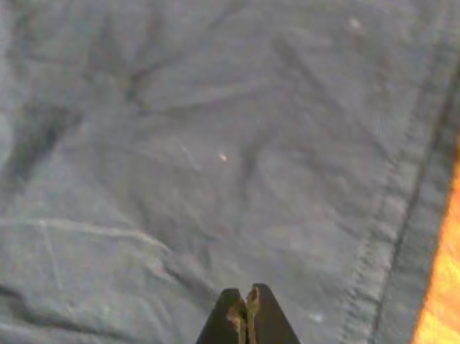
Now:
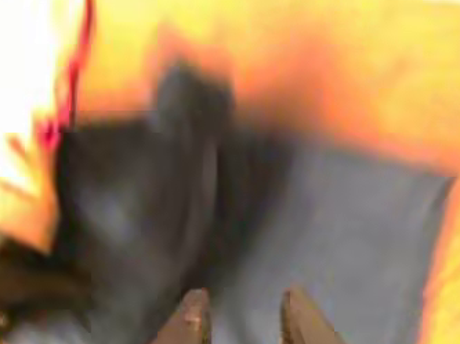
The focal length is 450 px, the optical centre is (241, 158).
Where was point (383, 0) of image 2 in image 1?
out of view
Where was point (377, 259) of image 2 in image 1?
[325, 140]
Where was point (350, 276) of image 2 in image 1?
[281, 165]
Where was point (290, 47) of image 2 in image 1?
out of view
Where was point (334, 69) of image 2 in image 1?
out of view
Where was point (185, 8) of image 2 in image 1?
out of view
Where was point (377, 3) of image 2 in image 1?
out of view
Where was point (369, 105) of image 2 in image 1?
out of view
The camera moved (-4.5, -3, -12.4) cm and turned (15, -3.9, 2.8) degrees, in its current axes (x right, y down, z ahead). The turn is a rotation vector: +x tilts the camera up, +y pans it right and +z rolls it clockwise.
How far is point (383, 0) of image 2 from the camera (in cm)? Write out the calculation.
Match in image 1: out of view, so can't triangulate
Estimated depth ≈ 41.1 cm
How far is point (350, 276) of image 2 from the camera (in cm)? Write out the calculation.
Match in image 1: (281, 165)
Lens distortion: small
Without the rotation = (281, 165) rotated by (-15, 3.9, -2.8) degrees = (318, 284)
Shift in x = 318 − 350 = -32 px
Pixels from centre = 318 − 241 = 77 px
Depth = (focal length × move right − pixels from centre × move ahead) ÷ shift = (450 × (-4.5) − 77 × (-12.4)) ÷ (-32) = (-2025 − (-954.8)) ÷ (-32) = -1070.2 ÷ (-32) = 33.4 cm
